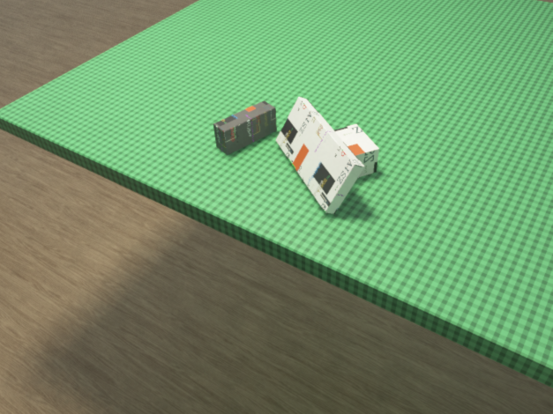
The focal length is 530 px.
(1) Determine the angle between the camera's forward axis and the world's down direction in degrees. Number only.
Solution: 47
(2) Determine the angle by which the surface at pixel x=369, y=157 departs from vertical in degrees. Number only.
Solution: 0
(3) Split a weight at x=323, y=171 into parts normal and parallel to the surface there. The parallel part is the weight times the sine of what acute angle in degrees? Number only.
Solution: 59
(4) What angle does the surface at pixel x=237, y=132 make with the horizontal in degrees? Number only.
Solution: 90
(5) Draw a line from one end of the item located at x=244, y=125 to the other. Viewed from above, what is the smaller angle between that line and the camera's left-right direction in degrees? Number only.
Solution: 39
